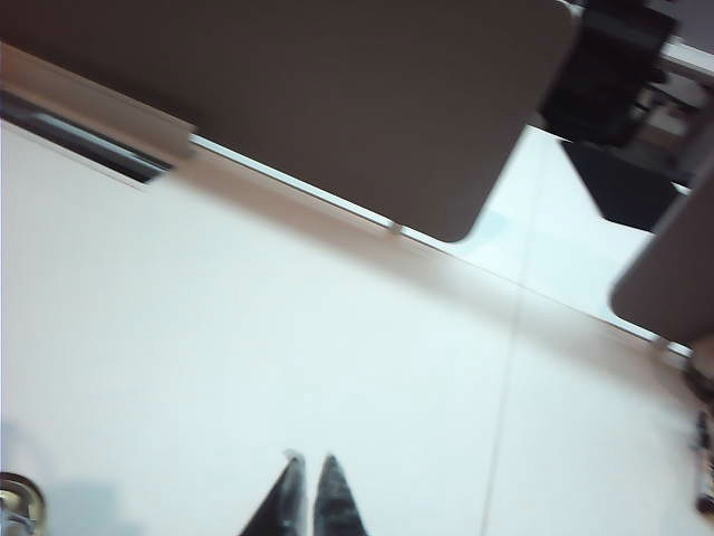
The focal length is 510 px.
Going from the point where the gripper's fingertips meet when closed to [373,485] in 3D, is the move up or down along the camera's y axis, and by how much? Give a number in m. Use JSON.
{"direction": "down", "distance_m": 0.150}

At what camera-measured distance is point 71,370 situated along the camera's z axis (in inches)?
17.29

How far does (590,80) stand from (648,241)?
2.417 metres

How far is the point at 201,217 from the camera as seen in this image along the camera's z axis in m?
0.652

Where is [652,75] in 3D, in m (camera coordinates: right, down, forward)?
(1.507, -0.996, 2.659)

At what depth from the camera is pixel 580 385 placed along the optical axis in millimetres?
607

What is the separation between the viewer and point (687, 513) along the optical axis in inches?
19.85

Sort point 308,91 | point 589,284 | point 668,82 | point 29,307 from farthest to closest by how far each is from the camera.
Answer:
point 668,82
point 589,284
point 308,91
point 29,307

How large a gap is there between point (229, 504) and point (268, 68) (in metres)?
0.517

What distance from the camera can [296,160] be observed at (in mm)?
727

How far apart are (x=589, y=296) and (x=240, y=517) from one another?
1.948 ft

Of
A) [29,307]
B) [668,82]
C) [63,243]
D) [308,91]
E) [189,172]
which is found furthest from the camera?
[668,82]

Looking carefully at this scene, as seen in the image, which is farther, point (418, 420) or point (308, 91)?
point (308, 91)

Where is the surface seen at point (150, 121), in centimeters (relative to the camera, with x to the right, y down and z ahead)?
(-30.7, -20.9, 73.3)

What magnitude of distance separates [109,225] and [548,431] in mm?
540

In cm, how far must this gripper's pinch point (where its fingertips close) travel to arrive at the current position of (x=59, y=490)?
36.1

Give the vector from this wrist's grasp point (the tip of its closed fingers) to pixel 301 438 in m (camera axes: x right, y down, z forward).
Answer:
(-0.046, 0.115, 0.354)

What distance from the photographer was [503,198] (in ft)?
3.112

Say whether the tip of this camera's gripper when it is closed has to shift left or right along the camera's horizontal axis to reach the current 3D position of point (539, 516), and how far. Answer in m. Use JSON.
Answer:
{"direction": "right", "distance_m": 0.166}

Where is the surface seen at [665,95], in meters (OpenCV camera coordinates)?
(1.888, -1.068, 3.184)

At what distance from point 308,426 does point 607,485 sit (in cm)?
30.3

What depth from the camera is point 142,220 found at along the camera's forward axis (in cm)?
61.6

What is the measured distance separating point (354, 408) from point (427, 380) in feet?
0.314

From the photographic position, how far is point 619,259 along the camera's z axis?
88.7 cm

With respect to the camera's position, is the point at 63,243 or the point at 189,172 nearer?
the point at 63,243

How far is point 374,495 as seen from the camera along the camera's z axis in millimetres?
428

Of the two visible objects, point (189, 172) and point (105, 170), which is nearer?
point (105, 170)
